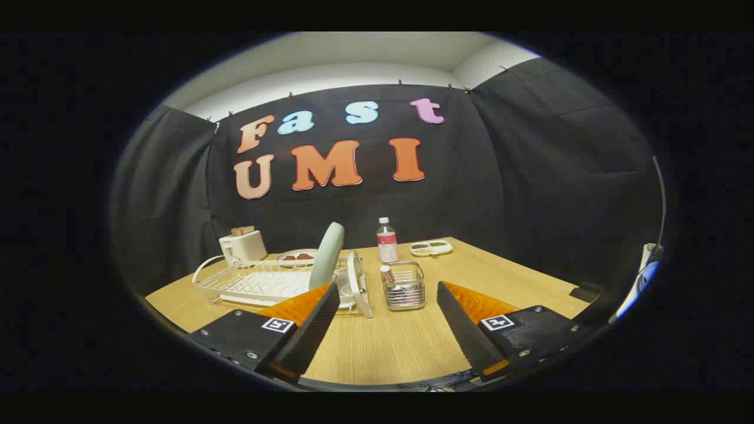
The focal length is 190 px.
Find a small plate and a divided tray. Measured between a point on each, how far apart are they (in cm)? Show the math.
Small plate: at (296, 254), depth ≈ 76.3 cm
Divided tray: at (431, 248), depth ≈ 69.1 cm
Offset in the image plane ≈ 55.1 cm
Depth offset = 76.3 - 69.1 = 7.2 cm
Total distance = sqrt(offset in the image plane^2 + depth offset^2) = sqrt(55.1^2 + 7.2^2) = 55.6 cm
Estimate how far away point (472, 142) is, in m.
0.863
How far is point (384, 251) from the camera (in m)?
0.603
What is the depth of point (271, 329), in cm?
6.3
